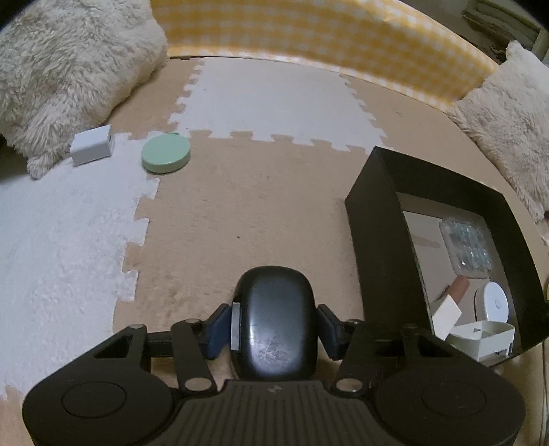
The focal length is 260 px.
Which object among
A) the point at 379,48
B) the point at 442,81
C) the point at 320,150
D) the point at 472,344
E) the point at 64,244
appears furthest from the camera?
the point at 442,81

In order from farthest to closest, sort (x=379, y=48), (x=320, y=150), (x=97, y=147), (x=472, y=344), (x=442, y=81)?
(x=442, y=81) → (x=379, y=48) → (x=320, y=150) → (x=97, y=147) → (x=472, y=344)

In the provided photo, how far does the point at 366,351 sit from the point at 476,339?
0.421ft

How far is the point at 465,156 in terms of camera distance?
1.236 ft

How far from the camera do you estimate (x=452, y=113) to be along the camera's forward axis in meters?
0.464

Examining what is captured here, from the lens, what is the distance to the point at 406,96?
46.5 centimetres

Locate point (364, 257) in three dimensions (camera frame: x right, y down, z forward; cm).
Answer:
(7.0, 0.6, 18.9)

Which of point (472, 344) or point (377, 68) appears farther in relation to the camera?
point (377, 68)

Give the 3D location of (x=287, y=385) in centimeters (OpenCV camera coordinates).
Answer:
(0.4, 3.6, 6.2)

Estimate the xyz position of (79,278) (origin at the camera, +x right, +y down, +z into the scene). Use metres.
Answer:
(-0.150, 0.022, 0.154)

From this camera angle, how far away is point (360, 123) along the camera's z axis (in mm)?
330

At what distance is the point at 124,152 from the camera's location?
225 millimetres

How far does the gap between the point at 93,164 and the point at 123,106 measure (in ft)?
0.413

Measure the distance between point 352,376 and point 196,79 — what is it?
43.4 cm

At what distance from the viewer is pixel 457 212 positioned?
24.2 centimetres

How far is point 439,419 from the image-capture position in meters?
0.040

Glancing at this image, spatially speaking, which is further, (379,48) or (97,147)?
(379,48)

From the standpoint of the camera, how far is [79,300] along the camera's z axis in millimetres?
147

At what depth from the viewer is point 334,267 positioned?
0.652ft

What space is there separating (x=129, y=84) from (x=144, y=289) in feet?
0.952

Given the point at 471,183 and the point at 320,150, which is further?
the point at 320,150

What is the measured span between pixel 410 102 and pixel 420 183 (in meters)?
0.403

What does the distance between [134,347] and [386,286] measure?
14.8 centimetres
